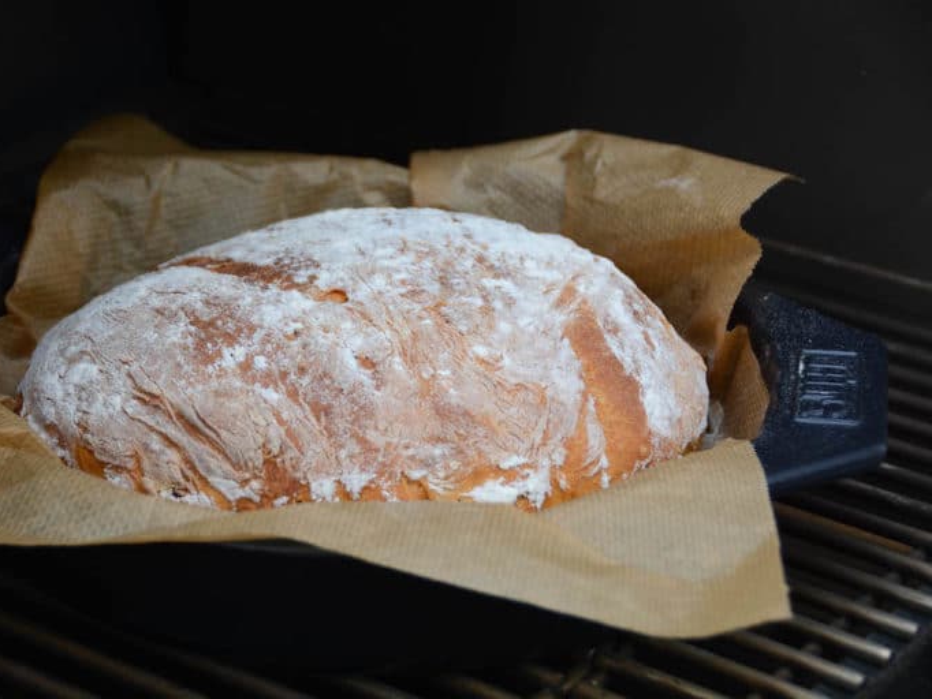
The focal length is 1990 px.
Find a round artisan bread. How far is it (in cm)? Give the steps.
Position in the image: (369, 367)
Edges: (25, 378), (703, 362)
Apparent span = √((703 - 25)² + (378 - 362)²) = 678 px
True span ≈ 24.0 cm
Distance = focal length · true span / apparent span = 1990 · 24.0 / 678 = 70.4 cm
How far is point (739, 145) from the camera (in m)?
0.849
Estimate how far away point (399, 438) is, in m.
0.682
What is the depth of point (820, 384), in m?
0.701
